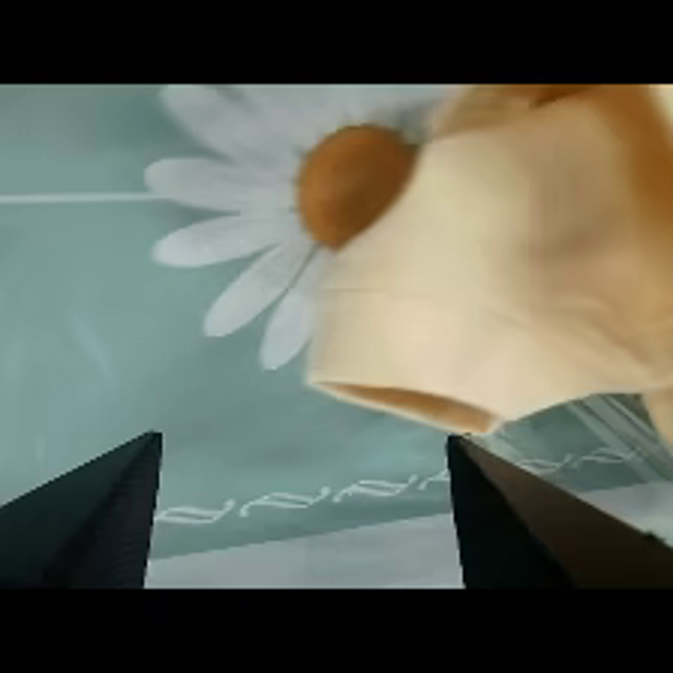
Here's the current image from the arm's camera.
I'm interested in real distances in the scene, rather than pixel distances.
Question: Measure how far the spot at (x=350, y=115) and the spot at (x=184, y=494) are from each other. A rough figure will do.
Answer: ~14 cm.

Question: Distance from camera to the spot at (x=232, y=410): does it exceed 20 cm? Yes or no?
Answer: Yes.

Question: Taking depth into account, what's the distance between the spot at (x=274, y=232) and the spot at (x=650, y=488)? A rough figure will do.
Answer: ~23 cm.

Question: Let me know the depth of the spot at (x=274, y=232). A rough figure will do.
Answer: ~21 cm.

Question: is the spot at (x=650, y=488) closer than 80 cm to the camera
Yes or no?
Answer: Yes.

